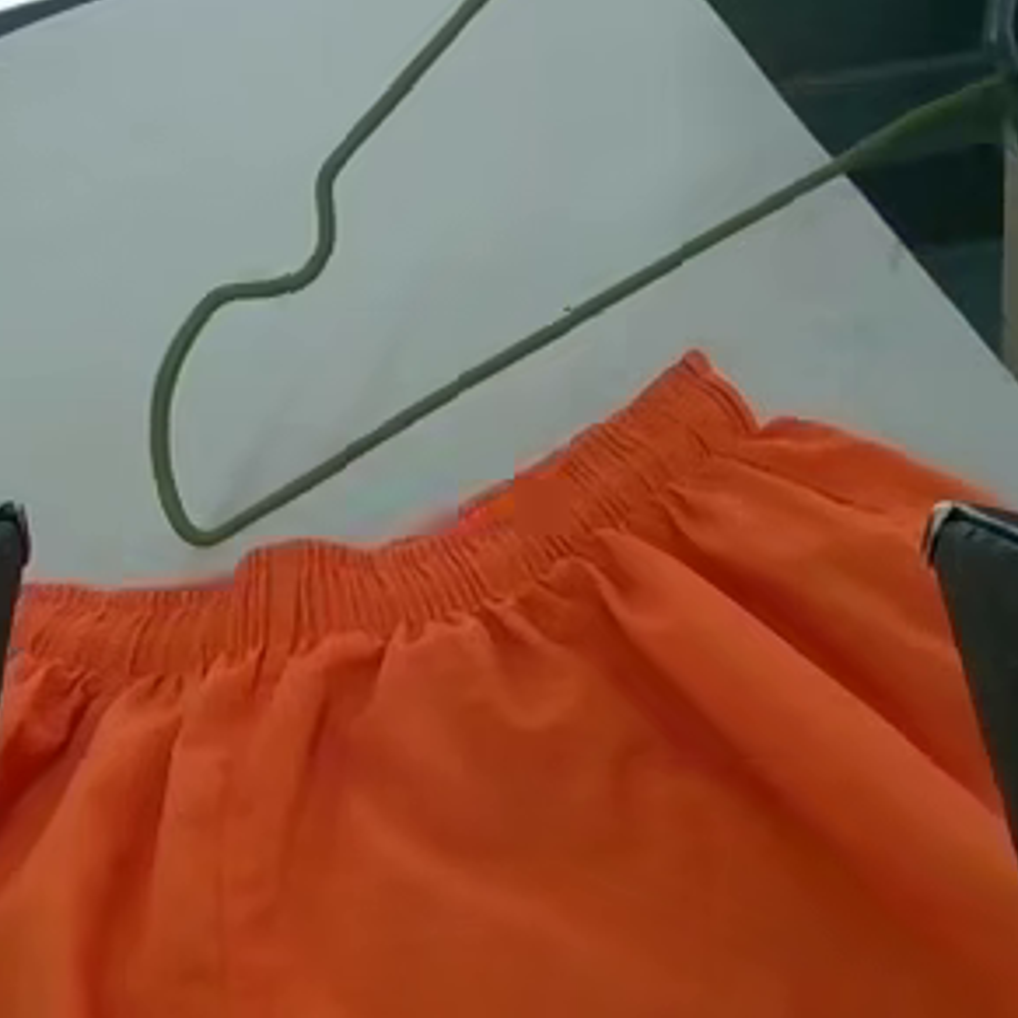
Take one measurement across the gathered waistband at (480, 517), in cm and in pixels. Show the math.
Actual size ≈ 17.4 cm
Edge pixels: (66, 664), (752, 421)
Apparent size = √((752 − 66)² + (664 − 421)²) = 728 px
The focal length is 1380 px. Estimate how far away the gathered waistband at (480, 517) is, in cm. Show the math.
Depth = focal length × actual size / apparent size = 1380 × 17.4 / 728 = 33.0 cm
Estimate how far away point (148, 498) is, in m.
0.39
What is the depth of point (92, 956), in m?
0.27
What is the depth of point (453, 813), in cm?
27.1
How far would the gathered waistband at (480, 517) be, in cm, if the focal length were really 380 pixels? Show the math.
Depth = focal length × actual size / apparent size = 380 × 17.4 / 728 = 9.1 cm
